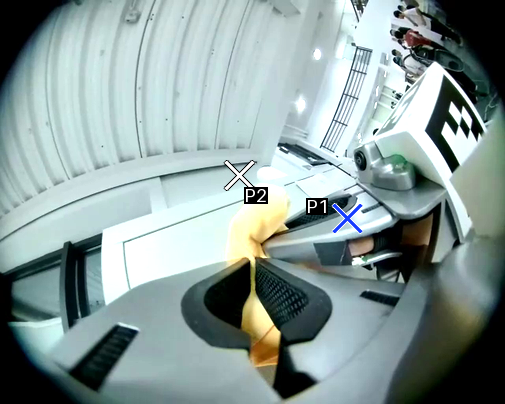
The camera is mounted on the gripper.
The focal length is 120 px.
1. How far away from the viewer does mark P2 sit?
122.8 cm.
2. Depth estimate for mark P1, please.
7.5 cm.
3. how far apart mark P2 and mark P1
120.3 cm.
